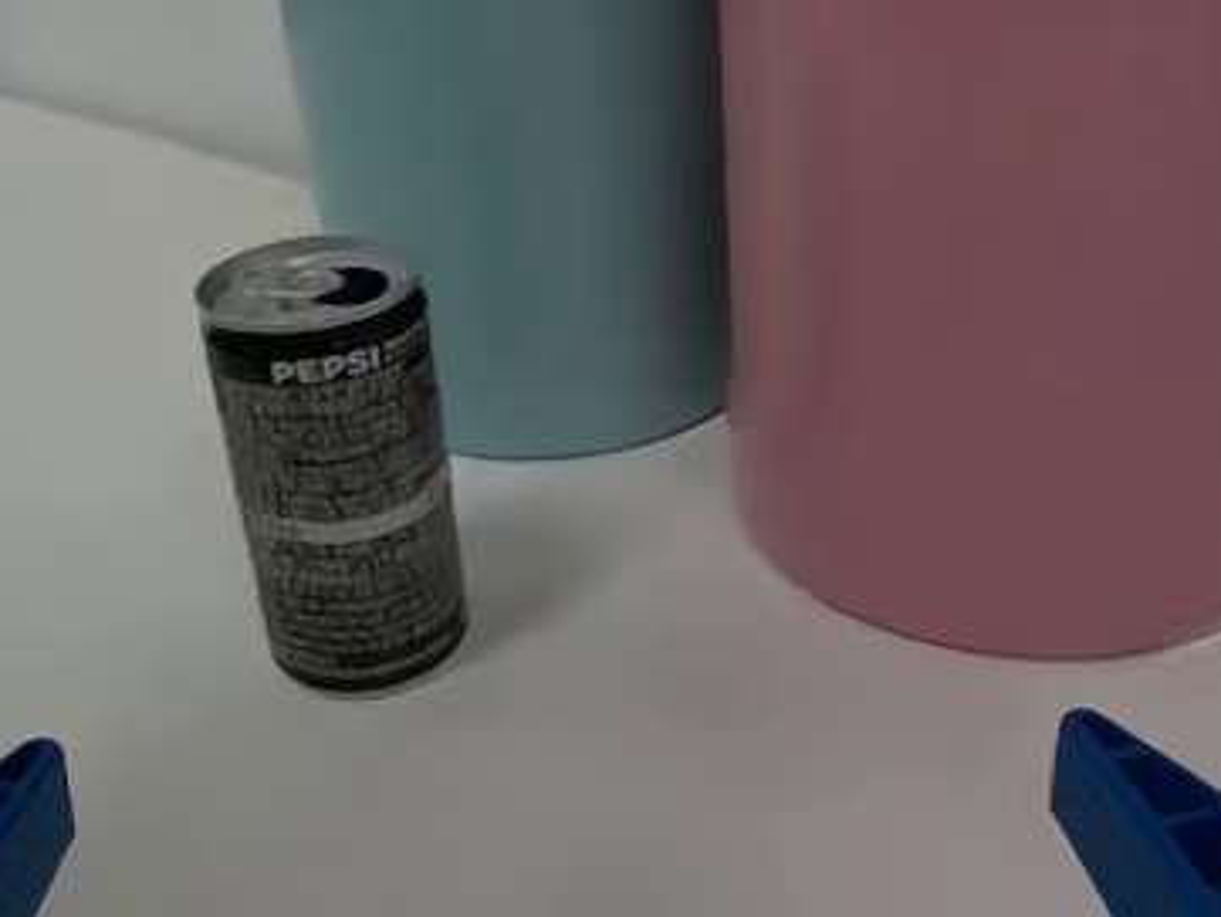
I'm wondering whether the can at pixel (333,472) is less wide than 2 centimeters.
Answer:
no
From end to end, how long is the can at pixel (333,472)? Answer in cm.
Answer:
11.3 centimeters
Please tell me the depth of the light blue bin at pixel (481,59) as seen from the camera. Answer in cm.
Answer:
36.5 centimeters
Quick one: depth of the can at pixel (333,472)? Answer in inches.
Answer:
11.8 inches
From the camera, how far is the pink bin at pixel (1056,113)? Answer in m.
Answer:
0.257 meters
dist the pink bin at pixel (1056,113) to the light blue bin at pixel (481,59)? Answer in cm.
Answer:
16.4 centimeters
